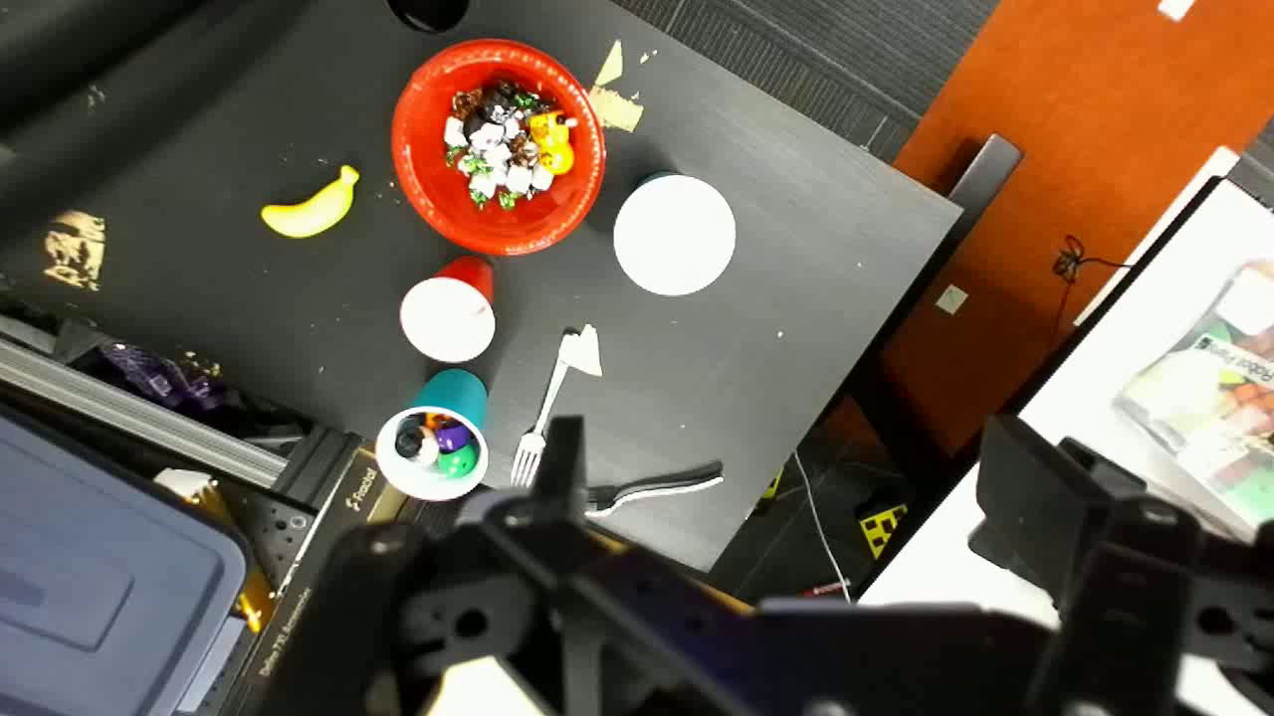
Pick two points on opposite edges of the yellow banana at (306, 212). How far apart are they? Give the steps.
Real span ≈ 8.5 cm
Edges: (272, 230), (354, 188)
Span in the image = √((354 - 272)² + (230 - 188)²) = 92 px
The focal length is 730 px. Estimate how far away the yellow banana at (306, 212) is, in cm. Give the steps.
Depth = focal length · real span / span in the image = 730 · 8.5 / 92 = 67.4 cm
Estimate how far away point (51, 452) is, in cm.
63.0
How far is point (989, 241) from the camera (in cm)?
156.1
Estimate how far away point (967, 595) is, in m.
1.046
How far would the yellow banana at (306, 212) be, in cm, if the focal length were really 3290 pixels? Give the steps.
Depth = focal length · real span / span in the image = 3290 · 8.5 / 92 = 304.0 cm
